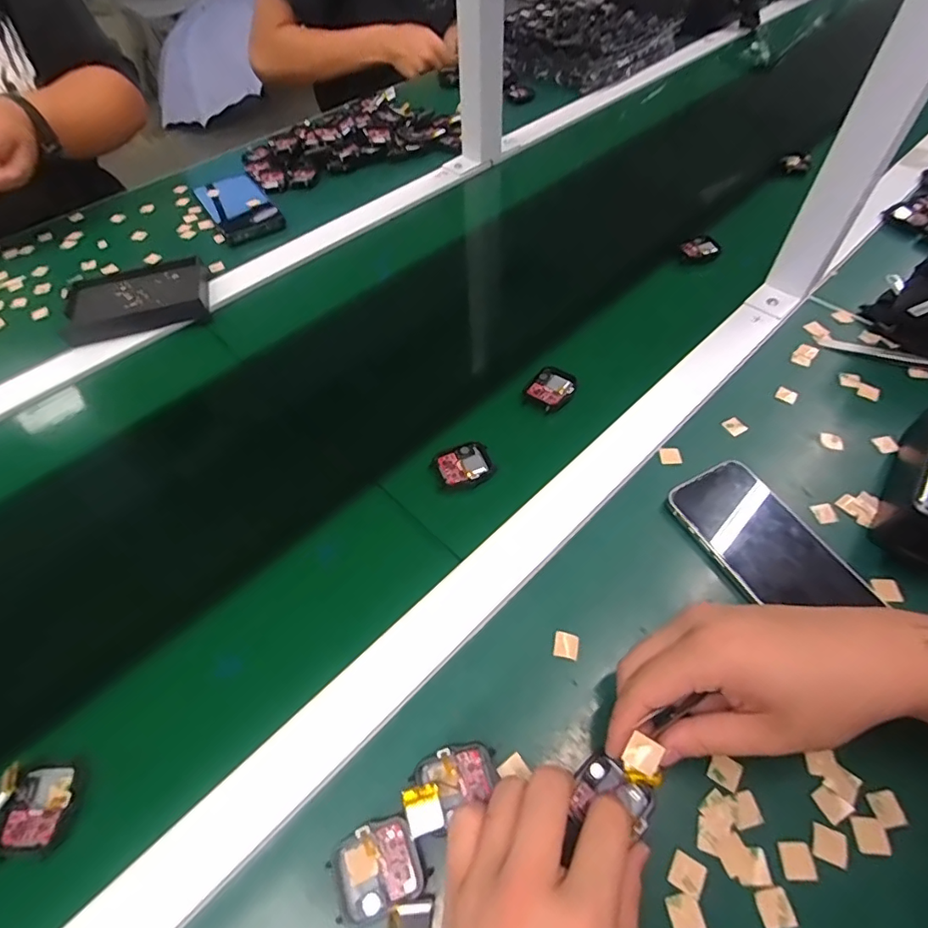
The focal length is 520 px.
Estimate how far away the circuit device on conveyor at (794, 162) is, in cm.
68.5
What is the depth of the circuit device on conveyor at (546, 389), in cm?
45.7
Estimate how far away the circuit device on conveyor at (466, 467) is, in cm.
41.5
